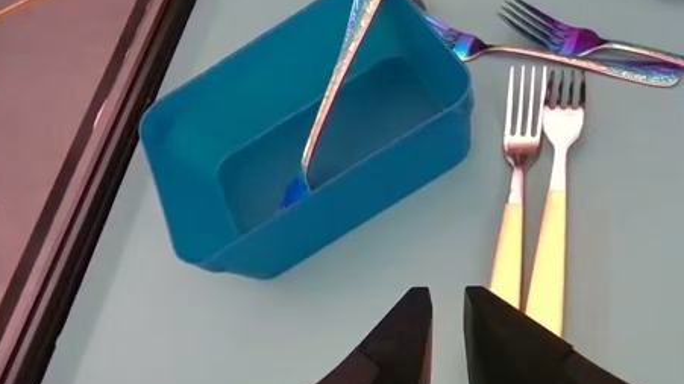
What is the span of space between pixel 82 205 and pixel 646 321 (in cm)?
39.4

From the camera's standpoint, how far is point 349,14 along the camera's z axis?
33.0 centimetres

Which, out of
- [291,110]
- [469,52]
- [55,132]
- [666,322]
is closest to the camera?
[666,322]

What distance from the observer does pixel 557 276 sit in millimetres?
245

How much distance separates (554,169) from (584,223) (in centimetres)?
3.6

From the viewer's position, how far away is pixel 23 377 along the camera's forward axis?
1.157 ft

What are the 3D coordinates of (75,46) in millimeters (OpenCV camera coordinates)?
(-1088, -596, 2184)

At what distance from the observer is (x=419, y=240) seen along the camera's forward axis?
0.297m

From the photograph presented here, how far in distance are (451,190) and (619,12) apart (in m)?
0.167

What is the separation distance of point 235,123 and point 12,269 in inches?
68.59

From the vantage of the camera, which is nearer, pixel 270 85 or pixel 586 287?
pixel 586 287

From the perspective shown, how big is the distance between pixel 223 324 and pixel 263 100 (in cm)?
15.5

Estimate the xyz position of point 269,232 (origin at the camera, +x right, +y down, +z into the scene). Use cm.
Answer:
(-3.9, 2.3, 27.3)

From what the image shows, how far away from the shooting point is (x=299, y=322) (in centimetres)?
30.2

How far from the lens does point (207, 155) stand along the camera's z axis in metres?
0.371

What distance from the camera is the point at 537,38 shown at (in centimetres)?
32.7

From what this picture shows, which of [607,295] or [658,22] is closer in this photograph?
[607,295]

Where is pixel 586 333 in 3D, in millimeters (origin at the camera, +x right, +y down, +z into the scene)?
(127, 73, 238)

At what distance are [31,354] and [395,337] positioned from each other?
0.368 m

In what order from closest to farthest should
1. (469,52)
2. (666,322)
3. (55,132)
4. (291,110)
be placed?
1. (666,322)
2. (469,52)
3. (291,110)
4. (55,132)

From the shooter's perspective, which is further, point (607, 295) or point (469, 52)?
point (469, 52)

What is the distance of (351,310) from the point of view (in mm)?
293

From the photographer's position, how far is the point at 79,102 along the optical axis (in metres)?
2.011
